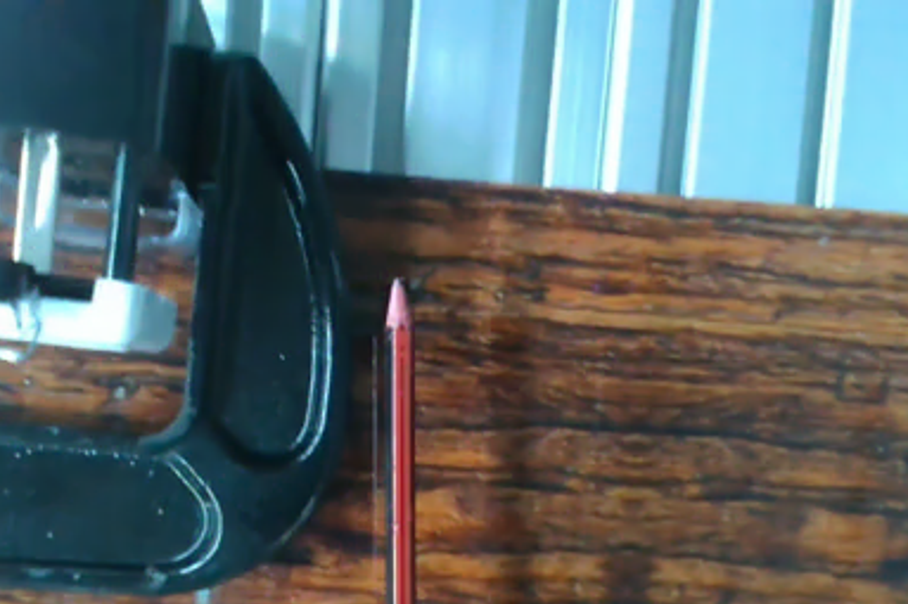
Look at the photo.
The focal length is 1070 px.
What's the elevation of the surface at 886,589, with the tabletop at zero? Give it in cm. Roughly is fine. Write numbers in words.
Zero centimetres

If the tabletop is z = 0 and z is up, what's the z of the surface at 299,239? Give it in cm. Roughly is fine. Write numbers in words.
Two centimetres

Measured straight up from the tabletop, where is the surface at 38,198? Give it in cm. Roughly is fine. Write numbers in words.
Eight centimetres

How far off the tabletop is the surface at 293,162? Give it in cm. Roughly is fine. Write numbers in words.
Two centimetres

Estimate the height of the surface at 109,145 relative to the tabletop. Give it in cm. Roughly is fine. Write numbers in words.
Eight centimetres

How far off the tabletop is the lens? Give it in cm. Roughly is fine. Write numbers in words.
Twenty-nine centimetres

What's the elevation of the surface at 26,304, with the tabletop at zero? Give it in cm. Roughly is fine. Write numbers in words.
Nine centimetres

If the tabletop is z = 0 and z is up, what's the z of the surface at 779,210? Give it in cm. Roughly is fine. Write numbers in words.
Zero centimetres

